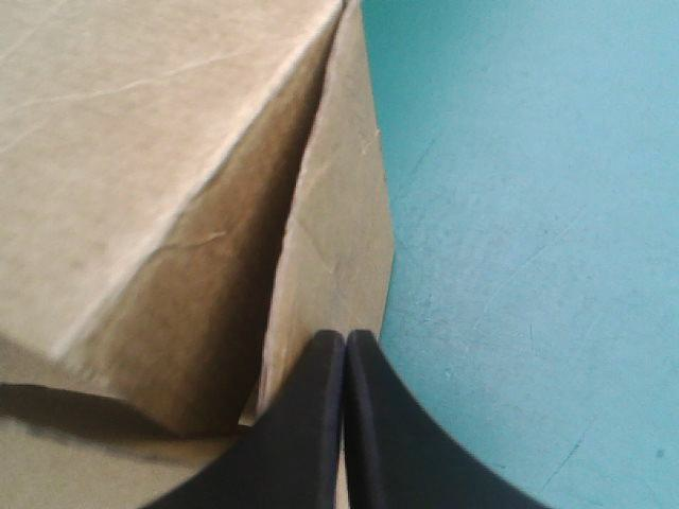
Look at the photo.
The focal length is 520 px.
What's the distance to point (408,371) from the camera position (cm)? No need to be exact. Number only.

27

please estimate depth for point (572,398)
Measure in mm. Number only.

262

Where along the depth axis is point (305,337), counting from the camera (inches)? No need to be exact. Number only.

5

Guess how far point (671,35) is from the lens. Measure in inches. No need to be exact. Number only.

12

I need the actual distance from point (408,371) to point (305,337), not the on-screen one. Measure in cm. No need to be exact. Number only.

17

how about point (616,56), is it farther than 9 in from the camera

yes

